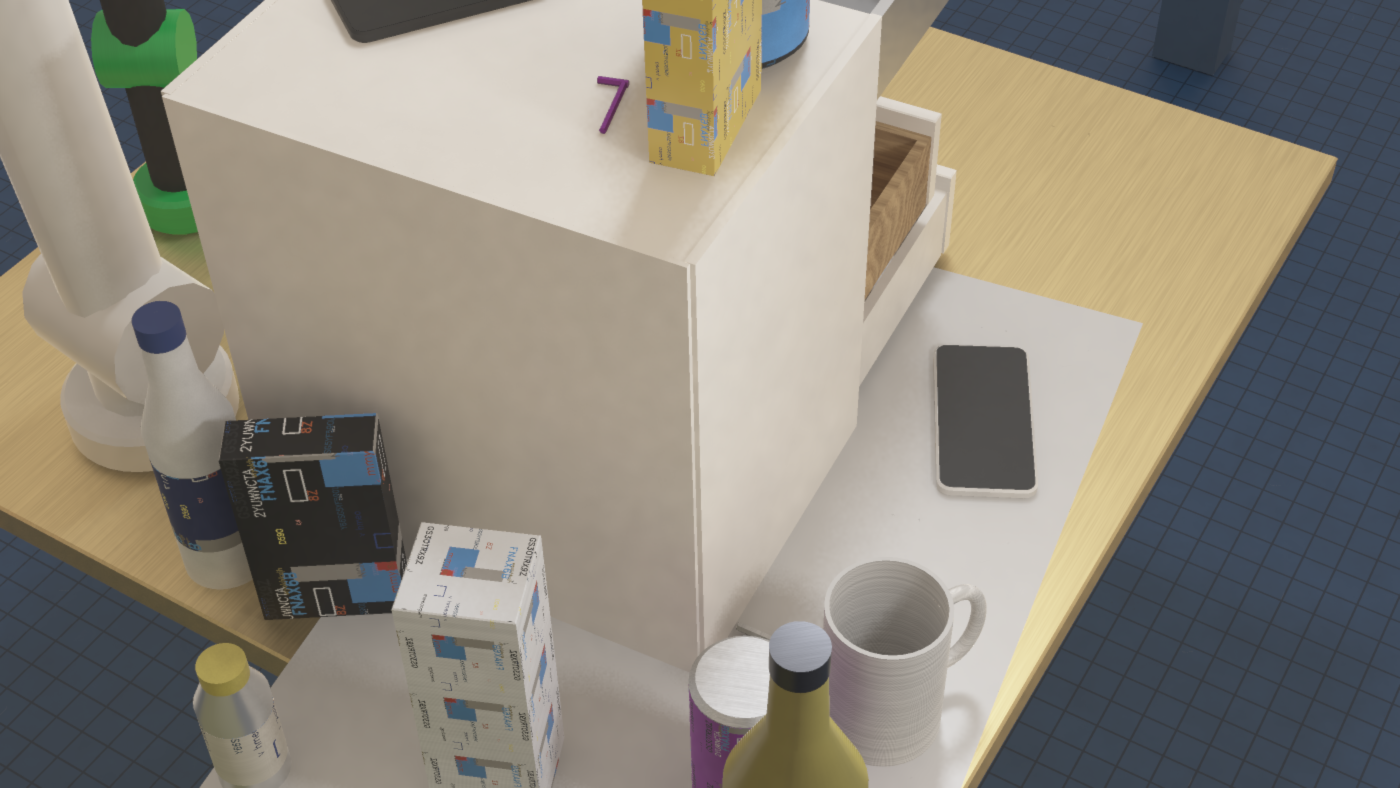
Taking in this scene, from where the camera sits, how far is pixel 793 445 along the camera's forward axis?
1290mm

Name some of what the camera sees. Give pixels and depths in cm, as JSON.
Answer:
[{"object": "mug", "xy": [893, 623], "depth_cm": 123.4}, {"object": "bottle", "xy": [239, 720], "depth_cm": 115.4}]

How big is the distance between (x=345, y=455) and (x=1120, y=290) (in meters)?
0.658

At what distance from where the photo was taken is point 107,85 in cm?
149.8

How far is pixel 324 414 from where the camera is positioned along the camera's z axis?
1.270 meters

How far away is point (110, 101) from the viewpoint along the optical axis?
8.921 feet

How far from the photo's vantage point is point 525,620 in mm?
1073

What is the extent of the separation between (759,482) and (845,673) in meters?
0.147

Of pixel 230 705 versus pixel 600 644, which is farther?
pixel 600 644

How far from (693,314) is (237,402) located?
53.4 centimetres

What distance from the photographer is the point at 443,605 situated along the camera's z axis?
1.058 meters

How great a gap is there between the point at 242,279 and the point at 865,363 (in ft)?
1.563

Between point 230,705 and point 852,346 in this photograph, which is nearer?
point 230,705

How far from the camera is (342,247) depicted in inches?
44.84

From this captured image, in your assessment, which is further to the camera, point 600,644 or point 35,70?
point 600,644

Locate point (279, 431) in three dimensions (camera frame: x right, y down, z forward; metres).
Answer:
(-0.265, 0.024, 1.208)

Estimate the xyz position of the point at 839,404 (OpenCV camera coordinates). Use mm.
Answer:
(99, 7, 1364)

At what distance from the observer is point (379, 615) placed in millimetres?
1310
